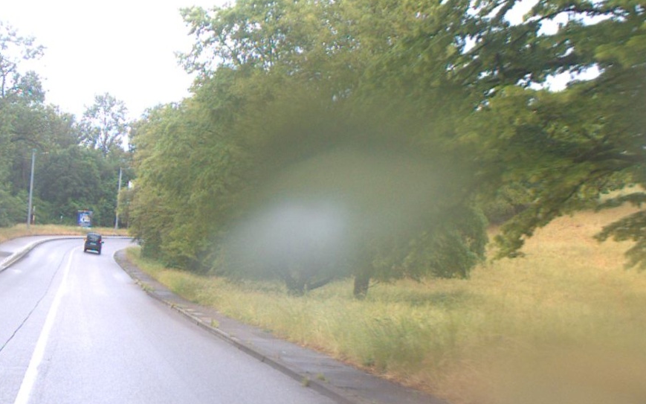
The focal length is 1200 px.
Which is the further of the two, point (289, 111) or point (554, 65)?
point (289, 111)

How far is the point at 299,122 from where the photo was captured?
1768 inches

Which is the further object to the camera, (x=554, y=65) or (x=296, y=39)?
(x=296, y=39)

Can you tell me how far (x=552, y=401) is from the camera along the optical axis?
1198 cm

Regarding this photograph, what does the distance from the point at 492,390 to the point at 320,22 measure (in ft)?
105

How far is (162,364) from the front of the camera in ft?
61.4

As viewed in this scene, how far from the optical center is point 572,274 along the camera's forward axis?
80607 millimetres

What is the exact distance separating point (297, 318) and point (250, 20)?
23.6 m

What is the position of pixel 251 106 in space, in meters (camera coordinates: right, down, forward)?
(-2.74, -3.43, 45.86)

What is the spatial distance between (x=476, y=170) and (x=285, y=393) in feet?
14.7

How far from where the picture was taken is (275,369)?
18.5 meters

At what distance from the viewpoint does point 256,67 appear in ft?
159

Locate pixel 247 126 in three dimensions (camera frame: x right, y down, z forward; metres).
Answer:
(-2.93, -2.76, 46.26)

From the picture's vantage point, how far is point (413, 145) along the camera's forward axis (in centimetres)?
1531

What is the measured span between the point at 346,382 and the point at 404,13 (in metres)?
6.01

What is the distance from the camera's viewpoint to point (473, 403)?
45.5ft

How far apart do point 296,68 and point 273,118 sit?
2.70m

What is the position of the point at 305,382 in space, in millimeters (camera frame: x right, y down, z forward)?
(-249, 2364, 16503)

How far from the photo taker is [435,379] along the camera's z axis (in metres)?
15.5

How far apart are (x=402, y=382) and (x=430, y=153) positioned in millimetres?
3679
